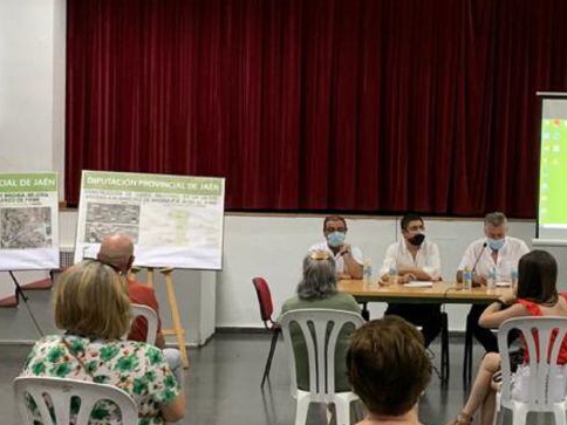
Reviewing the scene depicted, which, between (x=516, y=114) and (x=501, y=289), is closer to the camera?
(x=501, y=289)

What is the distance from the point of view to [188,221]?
30.3 feet

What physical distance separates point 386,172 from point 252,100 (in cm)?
128

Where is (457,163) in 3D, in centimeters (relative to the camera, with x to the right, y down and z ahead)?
(147, -42, 1109)

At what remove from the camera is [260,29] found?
11.0 meters

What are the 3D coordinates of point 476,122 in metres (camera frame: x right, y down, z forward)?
(1.63, -0.76, 11.06)

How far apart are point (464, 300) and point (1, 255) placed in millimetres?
3237

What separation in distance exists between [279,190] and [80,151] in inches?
66.3

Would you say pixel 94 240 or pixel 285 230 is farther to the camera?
pixel 285 230

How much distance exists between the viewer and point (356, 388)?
11.2 ft

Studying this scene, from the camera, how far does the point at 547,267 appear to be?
5989 millimetres

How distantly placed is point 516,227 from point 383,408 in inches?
300

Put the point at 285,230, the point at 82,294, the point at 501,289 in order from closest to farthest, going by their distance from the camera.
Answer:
the point at 82,294 < the point at 501,289 < the point at 285,230

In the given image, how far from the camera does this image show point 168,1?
11.0 metres

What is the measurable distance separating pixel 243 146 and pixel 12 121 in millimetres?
1868

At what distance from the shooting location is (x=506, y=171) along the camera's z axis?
36.2ft

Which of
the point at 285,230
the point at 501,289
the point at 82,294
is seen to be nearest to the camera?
the point at 82,294

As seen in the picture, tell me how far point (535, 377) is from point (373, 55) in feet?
18.6

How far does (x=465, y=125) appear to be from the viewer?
11074mm

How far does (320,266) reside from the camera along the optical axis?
6.47 meters

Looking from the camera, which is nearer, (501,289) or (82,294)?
(82,294)

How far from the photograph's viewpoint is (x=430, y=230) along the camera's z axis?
10764mm

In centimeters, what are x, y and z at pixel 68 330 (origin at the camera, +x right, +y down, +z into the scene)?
(-65, 36, 406)
